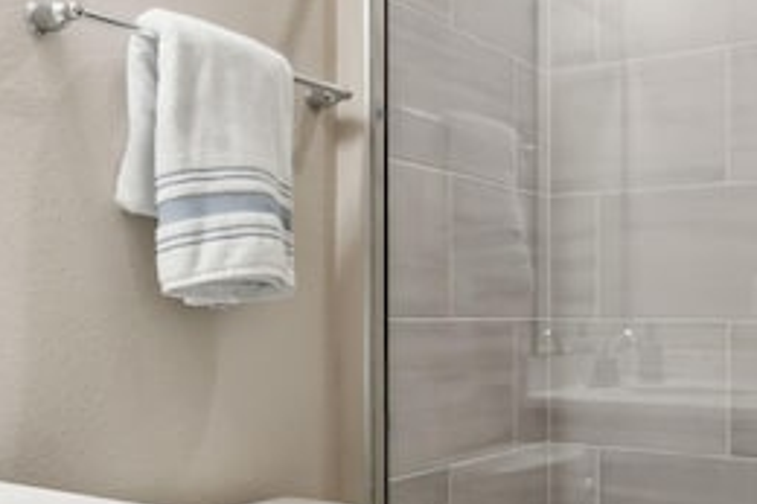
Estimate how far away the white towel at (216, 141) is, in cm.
137.9
